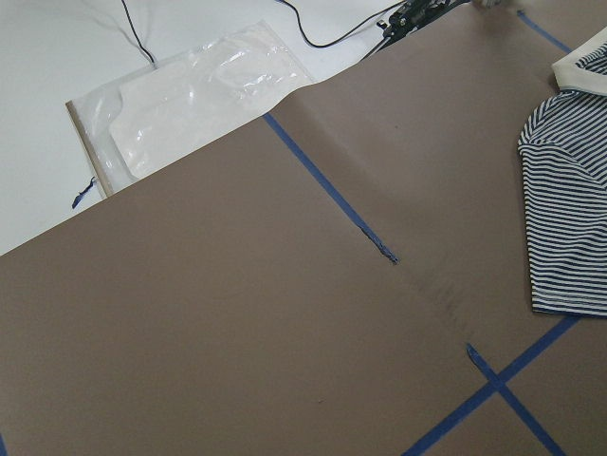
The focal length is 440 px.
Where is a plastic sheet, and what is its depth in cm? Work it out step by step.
Location: (158, 113)
Edges: (87, 149), (288, 52)
Size in the image = sqrt((288 - 87)**2 + (149 - 52)**2) = 223 px
True size ~ 36.7 cm
Depth = focal length * true size / size in the image = 440 * 36.7 / 223 = 72.4 cm
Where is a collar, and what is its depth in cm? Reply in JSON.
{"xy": [572, 76], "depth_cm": 56.3}
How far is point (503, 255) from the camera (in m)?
0.47
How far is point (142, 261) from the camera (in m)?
0.47
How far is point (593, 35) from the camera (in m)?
0.62
